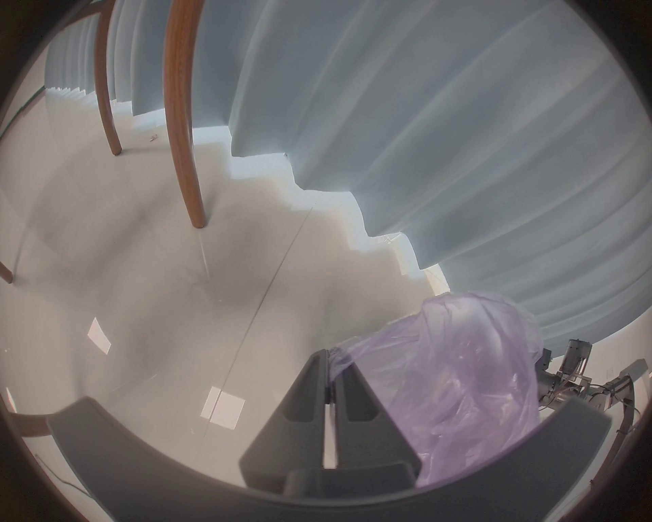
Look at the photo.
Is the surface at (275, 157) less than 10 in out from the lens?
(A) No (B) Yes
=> A
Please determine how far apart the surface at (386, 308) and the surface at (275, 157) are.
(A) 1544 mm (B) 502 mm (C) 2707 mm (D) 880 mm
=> B
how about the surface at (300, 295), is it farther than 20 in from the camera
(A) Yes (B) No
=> B
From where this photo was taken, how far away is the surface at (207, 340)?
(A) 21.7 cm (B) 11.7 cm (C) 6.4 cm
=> A
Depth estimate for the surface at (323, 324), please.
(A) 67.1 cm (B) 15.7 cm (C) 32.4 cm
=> C
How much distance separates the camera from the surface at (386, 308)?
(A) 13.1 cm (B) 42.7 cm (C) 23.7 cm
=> B
